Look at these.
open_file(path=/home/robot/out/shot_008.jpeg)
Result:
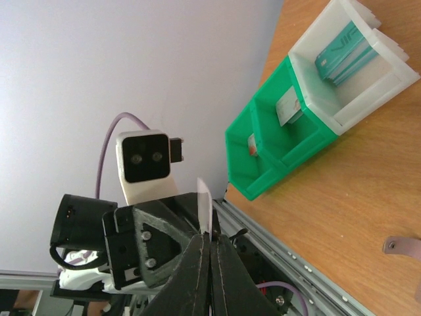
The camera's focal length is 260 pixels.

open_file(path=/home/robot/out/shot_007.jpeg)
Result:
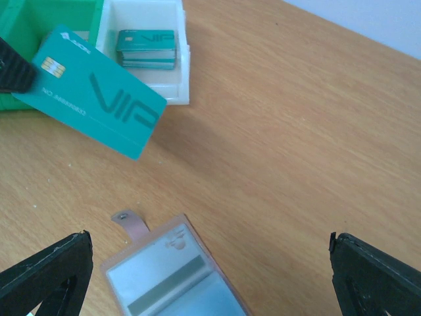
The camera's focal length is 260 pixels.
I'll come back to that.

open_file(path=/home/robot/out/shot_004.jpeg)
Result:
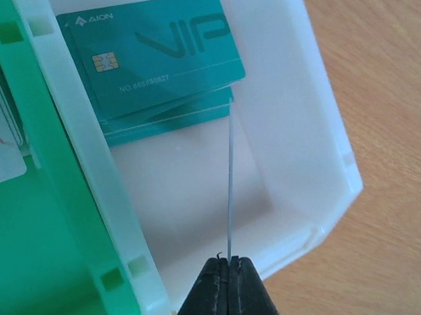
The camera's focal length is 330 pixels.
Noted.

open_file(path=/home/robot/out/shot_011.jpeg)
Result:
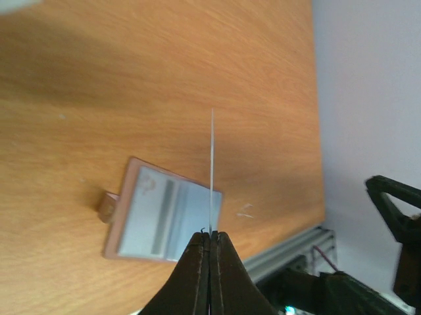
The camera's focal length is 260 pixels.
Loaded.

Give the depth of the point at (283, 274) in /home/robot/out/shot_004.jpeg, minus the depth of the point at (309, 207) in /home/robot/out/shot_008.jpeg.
-20.6 cm
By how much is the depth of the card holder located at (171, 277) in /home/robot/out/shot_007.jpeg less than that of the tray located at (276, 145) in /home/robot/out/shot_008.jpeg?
22.6 cm
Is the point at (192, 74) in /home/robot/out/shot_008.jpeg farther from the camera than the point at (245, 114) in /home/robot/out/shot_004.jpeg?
yes
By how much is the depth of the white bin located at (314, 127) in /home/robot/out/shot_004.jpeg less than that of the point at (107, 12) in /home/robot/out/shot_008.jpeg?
44.5 cm
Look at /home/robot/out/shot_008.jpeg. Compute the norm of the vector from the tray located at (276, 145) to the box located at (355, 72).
~17.5 cm
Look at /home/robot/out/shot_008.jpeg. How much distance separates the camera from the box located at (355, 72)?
~41.6 cm
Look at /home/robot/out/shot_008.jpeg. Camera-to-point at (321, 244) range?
~40.1 cm
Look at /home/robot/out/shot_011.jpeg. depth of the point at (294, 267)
~51.2 cm
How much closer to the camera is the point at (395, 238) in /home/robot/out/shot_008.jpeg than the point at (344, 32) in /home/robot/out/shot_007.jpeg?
26.3 cm
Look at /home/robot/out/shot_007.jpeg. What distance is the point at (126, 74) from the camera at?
~18.1 cm
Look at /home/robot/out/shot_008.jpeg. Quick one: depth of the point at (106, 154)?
~67.5 cm
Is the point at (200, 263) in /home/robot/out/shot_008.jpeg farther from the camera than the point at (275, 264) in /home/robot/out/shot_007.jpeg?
no
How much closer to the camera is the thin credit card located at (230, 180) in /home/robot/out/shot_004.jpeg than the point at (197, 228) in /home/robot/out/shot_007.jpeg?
7.8 cm
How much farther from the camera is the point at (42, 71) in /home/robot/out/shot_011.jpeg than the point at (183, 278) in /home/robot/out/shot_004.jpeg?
4.2 cm
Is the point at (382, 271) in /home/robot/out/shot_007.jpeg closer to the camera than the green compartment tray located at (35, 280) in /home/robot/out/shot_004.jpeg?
yes
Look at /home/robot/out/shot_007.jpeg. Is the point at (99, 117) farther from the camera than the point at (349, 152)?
no
